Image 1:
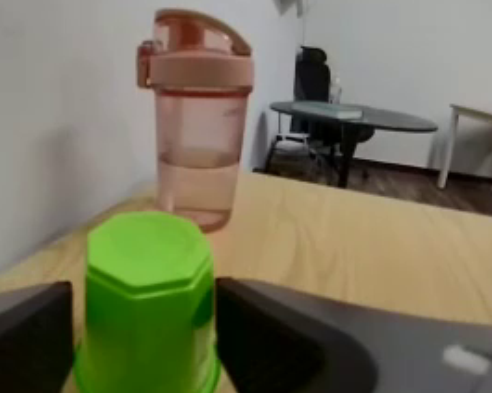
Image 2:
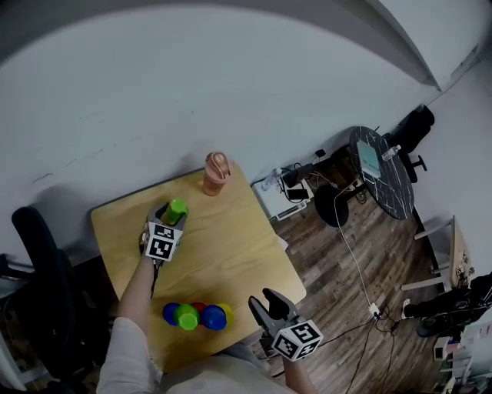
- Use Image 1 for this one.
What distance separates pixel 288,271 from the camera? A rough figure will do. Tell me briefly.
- Along the camera's viewing axis, pixel 288,271 is 221 millimetres out.
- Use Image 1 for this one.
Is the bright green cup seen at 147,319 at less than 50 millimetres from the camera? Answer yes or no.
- No
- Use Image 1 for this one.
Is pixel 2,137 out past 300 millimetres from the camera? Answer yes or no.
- No
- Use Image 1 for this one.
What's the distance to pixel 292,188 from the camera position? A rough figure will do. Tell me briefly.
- Measured from the camera, pixel 292,188 is 366 millimetres away.
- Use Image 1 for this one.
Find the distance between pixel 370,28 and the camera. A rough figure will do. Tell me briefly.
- Looking through the camera, pixel 370,28 is about 2519 millimetres away.
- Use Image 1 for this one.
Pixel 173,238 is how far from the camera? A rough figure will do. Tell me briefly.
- Pixel 173,238 is at a depth of 99 millimetres.
